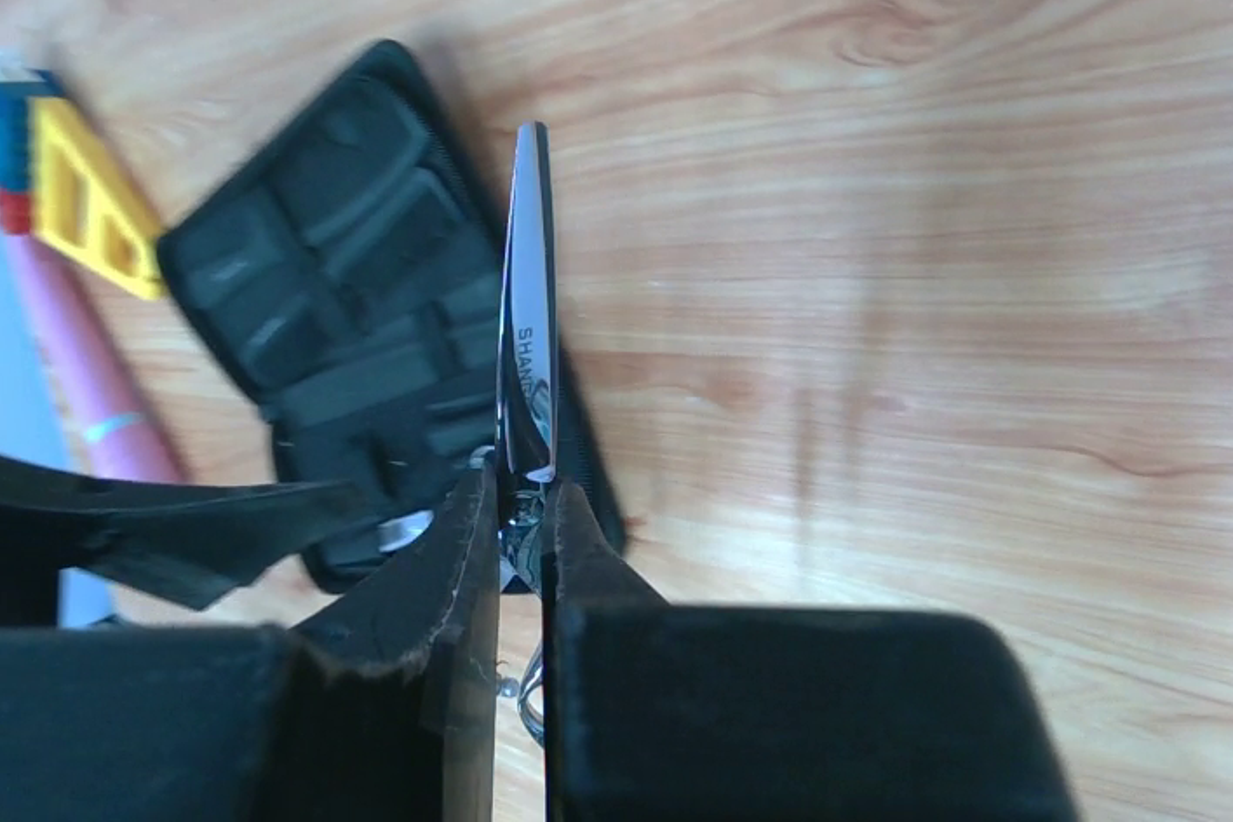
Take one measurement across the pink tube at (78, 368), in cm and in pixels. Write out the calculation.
Actual size ~ 4.2 cm
Edge pixels: (58, 380), (114, 349)
Size in pixels = sqrt((114 - 58)**2 + (380 - 349)**2) = 64 px
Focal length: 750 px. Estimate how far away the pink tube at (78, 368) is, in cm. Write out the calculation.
Depth = focal length * actual size / size in pixels = 750 * 4.2 / 64 = 49.2 cm
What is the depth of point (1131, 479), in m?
0.184
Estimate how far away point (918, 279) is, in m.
0.200
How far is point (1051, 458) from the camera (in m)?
0.193
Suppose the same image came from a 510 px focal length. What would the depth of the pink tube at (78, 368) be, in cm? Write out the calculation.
Depth = focal length * actual size / size in pixels = 510 * 4.2 / 64 = 33.5 cm
